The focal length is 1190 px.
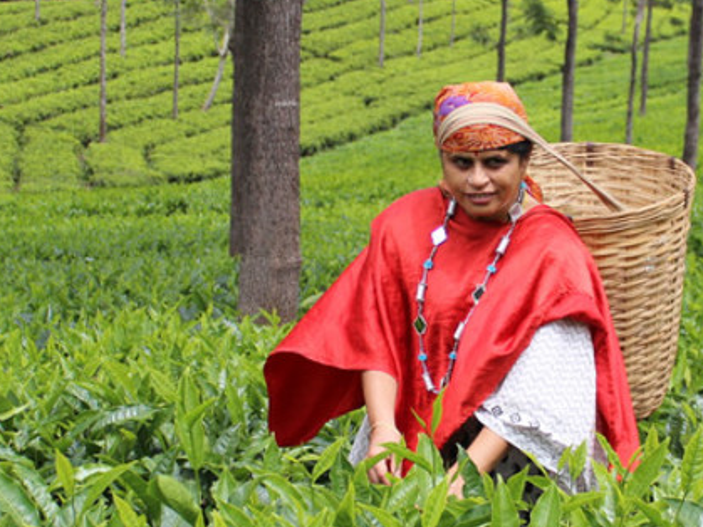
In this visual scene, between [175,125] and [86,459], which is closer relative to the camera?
[86,459]

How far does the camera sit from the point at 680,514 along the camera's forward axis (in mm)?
2182

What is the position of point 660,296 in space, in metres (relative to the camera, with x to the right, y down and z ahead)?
(0.78, 0.08, 2.95)

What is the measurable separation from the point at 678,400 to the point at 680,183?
2.56ft

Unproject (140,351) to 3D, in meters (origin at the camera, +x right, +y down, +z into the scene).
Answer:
(-0.72, 0.30, 4.14)

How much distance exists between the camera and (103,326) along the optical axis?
459cm

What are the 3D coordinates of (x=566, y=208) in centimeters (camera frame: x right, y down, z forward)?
(60, -15, 331)

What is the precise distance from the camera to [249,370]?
3.68 meters

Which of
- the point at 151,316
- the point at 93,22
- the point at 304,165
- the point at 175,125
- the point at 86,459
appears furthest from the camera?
the point at 93,22

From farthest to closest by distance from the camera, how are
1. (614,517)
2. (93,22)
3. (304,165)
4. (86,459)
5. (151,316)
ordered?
(93,22), (304,165), (151,316), (86,459), (614,517)

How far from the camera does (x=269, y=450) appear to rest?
2.82 meters

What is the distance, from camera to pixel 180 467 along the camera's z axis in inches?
122

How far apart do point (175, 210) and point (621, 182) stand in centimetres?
1455

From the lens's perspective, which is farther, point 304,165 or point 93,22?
point 93,22

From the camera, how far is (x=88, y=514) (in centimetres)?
213

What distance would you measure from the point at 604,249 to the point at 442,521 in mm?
905

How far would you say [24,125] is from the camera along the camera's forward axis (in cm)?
3663

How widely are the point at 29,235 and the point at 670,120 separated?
23.2m

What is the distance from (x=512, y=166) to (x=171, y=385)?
1204mm

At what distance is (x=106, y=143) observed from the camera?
35177mm

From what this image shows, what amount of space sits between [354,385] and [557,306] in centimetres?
60

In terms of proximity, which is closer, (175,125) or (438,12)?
(175,125)

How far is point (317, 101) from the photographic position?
40073mm
